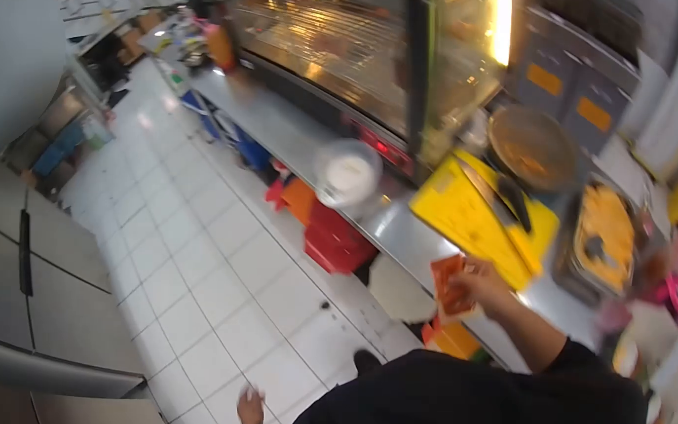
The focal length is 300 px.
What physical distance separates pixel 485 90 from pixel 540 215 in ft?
1.177

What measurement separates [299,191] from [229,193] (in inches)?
27.96

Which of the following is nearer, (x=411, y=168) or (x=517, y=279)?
(x=517, y=279)

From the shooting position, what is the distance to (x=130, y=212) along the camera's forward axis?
192.6 cm

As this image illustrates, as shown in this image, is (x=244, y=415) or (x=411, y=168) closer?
(x=244, y=415)

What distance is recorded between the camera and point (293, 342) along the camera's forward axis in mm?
1412

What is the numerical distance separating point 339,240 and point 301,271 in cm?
45.5

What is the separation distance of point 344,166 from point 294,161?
0.166 m

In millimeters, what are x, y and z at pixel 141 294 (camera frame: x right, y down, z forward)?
(-1245, 539, 1586)

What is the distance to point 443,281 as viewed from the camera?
1.563 ft

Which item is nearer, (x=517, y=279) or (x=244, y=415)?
(x=244, y=415)

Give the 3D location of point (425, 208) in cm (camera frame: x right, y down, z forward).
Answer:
(21.5, -0.9, 73.3)

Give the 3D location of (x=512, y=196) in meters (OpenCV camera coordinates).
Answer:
(0.435, -0.036, 0.663)

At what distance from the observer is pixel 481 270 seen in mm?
440

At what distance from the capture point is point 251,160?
67.83 inches

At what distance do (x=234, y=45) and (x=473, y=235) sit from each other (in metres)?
1.143

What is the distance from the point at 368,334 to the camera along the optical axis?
53.55 inches

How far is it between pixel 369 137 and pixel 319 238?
613 millimetres

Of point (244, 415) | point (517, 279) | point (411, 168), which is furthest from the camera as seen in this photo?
point (411, 168)

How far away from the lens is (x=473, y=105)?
0.725m

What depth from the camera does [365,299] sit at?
1.505 m

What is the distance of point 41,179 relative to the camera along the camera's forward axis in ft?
6.260

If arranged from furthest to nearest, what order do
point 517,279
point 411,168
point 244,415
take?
1. point 411,168
2. point 517,279
3. point 244,415
